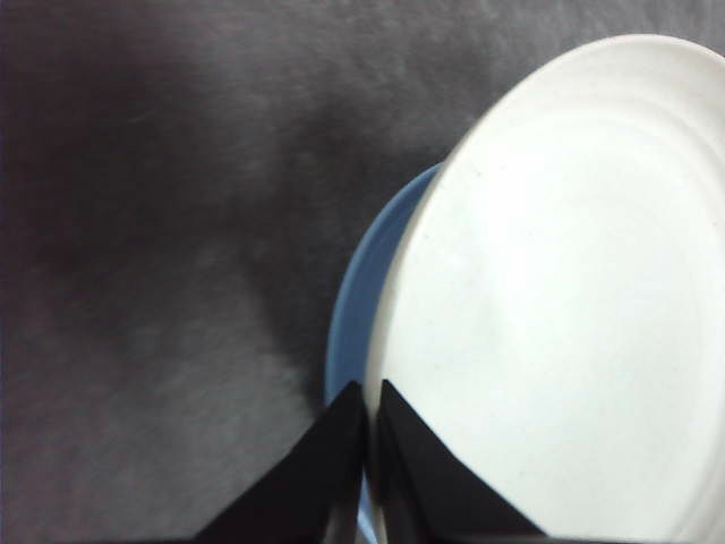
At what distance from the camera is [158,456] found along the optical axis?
0.182 m

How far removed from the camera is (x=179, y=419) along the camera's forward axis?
7.34 inches

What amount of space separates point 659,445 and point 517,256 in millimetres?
97

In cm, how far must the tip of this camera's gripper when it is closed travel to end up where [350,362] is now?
7.4

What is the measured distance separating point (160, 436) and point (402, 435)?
123mm

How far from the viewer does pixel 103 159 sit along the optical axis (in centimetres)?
18.7

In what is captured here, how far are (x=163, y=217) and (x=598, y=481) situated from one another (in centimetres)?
17.7

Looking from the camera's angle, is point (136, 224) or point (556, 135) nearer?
point (556, 135)

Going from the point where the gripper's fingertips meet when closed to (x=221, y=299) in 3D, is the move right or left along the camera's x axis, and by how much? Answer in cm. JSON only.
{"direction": "left", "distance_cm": 5.9}

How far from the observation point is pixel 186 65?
20.5cm

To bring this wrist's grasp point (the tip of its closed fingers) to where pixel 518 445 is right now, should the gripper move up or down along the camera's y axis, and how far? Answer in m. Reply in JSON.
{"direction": "down", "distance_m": 0.020}

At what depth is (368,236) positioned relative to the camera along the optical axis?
0.216 meters

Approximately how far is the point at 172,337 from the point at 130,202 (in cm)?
5.2

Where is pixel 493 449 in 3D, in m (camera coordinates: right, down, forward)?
(0.034, 0.049, 0.144)

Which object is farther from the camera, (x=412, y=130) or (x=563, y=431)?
(x=412, y=130)

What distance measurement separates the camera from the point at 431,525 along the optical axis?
0.228ft

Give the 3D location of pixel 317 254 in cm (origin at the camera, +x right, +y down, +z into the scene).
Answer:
(-2.3, -0.8, 21.9)

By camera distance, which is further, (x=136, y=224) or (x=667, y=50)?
(x=136, y=224)

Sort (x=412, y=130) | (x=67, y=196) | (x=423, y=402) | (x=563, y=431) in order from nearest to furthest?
(x=423, y=402) → (x=563, y=431) → (x=67, y=196) → (x=412, y=130)

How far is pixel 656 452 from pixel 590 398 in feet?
0.142

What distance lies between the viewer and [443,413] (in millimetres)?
134

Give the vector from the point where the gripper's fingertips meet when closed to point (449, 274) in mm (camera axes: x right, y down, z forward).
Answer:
(19, -29, 9)

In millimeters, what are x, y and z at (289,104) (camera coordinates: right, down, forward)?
(-35, -73, 223)

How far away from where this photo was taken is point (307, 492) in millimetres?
78

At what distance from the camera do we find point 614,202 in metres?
0.169

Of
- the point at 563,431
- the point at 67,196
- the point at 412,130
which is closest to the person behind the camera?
the point at 563,431

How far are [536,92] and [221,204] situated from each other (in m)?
0.125
